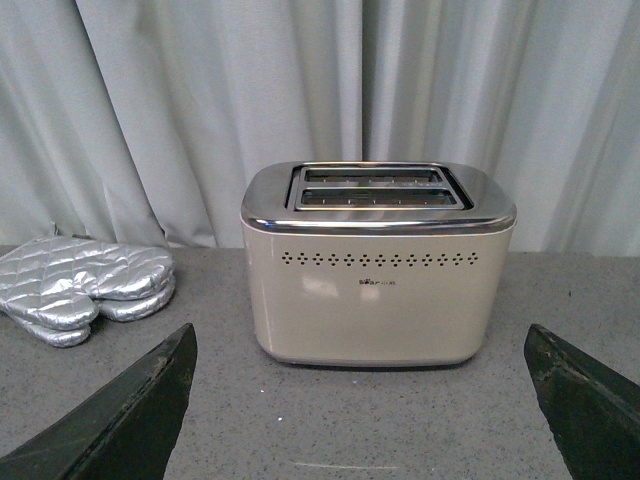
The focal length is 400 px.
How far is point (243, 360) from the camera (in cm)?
43.6
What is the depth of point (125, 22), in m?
0.460
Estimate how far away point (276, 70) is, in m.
0.494
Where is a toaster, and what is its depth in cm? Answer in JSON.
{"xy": [376, 257], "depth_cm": 33.8}
